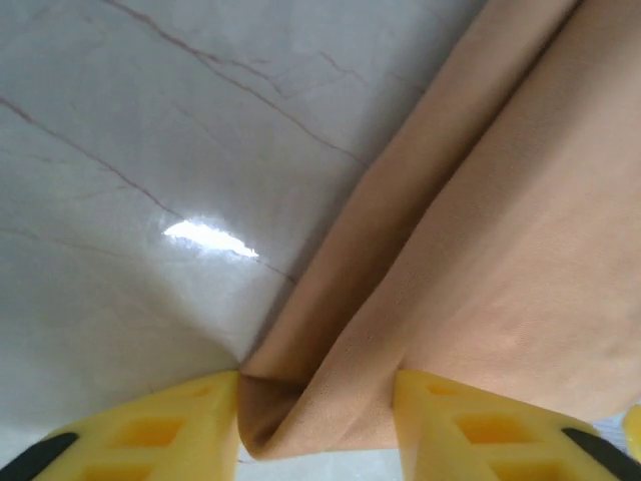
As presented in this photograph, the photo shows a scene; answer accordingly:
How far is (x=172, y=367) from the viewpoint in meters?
0.08

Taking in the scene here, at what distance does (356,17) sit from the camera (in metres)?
0.05

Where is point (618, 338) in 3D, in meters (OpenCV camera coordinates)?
(0.118, 0.037, 0.151)

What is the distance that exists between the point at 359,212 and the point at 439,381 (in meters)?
0.04

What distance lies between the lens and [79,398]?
7.5 cm

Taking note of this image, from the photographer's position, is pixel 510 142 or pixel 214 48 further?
pixel 510 142

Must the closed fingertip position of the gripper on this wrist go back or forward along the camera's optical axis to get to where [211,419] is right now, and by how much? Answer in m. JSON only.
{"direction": "back", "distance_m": 0.023}

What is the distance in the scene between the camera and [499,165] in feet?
0.23

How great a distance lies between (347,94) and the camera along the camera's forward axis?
58 mm

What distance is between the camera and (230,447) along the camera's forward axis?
3.19 inches

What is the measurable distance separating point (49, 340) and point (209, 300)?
2.7cm

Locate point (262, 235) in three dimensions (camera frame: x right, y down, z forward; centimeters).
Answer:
(-0.9, -0.1, 6.9)

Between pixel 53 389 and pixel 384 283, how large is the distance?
65 mm

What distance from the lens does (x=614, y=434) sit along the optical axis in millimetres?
219

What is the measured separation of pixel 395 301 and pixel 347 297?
0.01 m

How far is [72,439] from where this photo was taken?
0.205 feet

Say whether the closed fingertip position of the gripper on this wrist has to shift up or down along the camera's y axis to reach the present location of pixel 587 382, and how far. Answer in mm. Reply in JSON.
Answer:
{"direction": "down", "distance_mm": 23}

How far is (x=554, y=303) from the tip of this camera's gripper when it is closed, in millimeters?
78

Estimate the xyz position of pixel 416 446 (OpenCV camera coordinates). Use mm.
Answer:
(19, 39, 74)

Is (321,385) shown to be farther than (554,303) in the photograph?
No

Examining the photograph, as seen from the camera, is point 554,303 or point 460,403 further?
point 554,303

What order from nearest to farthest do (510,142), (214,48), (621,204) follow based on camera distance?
1. (214,48)
2. (510,142)
3. (621,204)

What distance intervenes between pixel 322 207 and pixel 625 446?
0.843 ft

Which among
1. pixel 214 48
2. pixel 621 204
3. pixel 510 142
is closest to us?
pixel 214 48

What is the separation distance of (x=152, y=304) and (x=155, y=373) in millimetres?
20

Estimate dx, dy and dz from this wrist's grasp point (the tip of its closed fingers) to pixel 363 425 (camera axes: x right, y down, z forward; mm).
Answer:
(11, 10, 4)

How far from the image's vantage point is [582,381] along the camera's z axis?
15.9 cm
